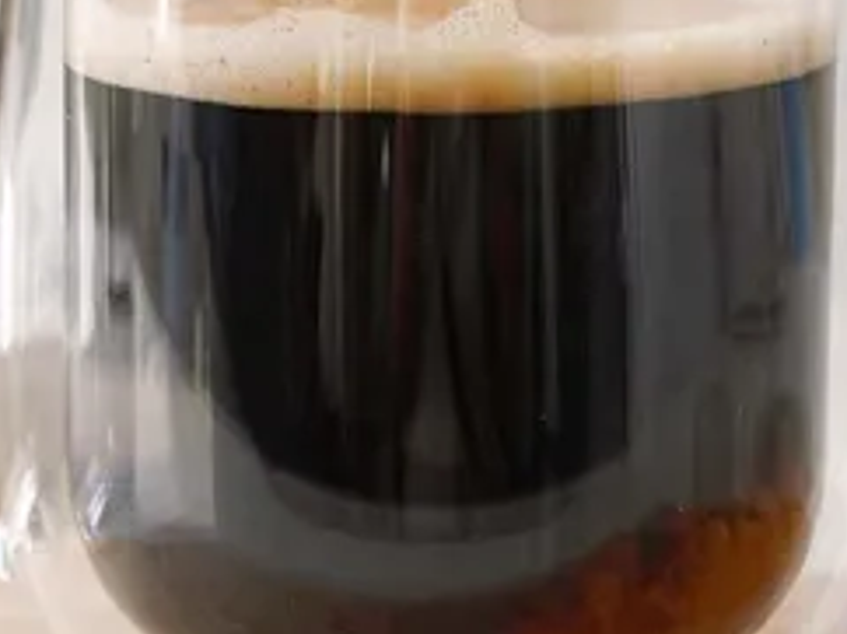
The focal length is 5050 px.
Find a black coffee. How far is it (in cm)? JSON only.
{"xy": [456, 352], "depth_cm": 45.9}
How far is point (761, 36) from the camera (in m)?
0.47
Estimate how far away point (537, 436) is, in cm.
46.2
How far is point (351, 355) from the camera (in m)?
0.46
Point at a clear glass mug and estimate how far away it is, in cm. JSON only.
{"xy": [411, 229], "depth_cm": 45.7}
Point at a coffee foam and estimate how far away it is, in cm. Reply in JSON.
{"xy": [446, 29], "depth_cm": 45.7}
